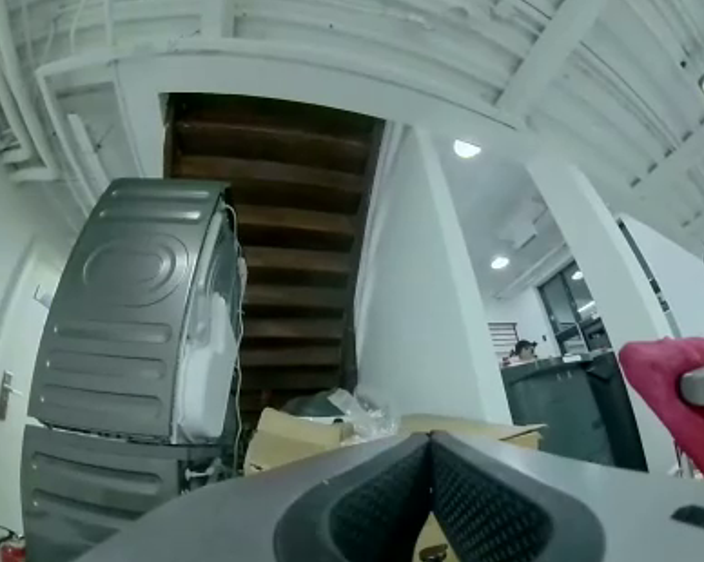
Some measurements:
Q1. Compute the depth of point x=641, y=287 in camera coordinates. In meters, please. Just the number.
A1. 0.781

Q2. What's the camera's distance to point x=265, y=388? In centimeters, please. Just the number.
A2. 226.0

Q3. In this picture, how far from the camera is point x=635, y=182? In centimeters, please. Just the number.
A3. 175.1

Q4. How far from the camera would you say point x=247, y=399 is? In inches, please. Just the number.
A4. 89.9

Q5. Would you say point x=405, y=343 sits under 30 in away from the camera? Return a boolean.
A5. False

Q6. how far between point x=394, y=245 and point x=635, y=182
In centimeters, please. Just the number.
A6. 270.6

